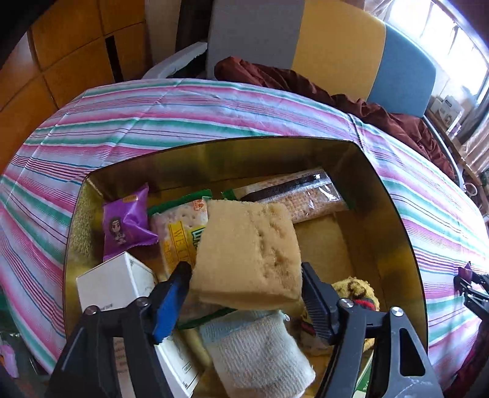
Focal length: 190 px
Measured point to point, the sponge at x=248, y=254 and the cracker packet at x=309, y=195 are 9.1 centimeters apart.
The width across the sponge works out to 5.7 centimeters.
Of the purple snack at x=124, y=221 and the gold box, nearest the camera position is the purple snack.
Of the cracker packet at x=309, y=195 and the sponge, the one sitting further away is the cracker packet.
